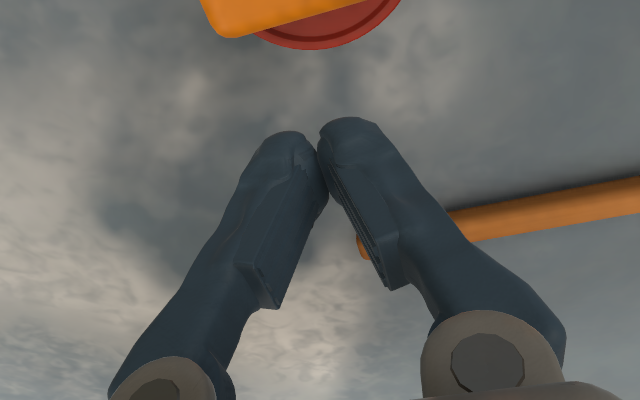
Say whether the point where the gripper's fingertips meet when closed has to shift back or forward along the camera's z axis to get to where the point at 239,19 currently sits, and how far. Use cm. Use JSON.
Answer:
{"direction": "forward", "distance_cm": 7.4}

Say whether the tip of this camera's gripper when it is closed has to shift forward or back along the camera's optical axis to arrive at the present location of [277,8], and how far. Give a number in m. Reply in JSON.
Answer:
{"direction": "forward", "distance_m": 0.071}

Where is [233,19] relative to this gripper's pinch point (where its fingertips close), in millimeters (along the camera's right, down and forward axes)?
(-37, -65, 74)

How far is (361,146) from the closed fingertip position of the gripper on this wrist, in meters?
0.020

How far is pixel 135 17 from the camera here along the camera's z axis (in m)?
0.294

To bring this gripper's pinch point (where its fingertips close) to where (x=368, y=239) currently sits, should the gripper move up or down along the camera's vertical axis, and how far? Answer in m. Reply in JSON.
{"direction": "down", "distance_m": 0.019}

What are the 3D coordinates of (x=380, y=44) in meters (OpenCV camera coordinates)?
(0.040, -0.102, 0.305)

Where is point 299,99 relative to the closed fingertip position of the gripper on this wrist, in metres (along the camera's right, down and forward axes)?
(-0.016, -0.060, 0.210)

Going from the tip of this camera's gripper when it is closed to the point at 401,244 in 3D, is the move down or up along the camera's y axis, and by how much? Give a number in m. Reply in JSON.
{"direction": "down", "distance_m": 0.020}

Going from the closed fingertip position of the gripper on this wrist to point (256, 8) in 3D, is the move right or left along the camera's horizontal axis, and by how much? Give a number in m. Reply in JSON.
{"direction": "left", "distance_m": 0.027}

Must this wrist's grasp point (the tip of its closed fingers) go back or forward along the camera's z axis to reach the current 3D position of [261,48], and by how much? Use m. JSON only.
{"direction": "forward", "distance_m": 0.185}

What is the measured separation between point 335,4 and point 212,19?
0.053 metres

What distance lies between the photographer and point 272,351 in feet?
1.860

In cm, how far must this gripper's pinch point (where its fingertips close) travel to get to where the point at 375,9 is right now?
13.8

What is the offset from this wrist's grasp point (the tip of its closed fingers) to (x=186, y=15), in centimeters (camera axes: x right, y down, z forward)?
(-8.5, -10.5, 17.0)

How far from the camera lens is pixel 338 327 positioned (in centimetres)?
53.1

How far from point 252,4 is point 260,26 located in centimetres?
1.1

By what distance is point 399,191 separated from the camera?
95mm

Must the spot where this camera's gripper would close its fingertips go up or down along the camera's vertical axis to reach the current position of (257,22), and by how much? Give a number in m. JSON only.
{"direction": "up", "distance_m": 0.064}
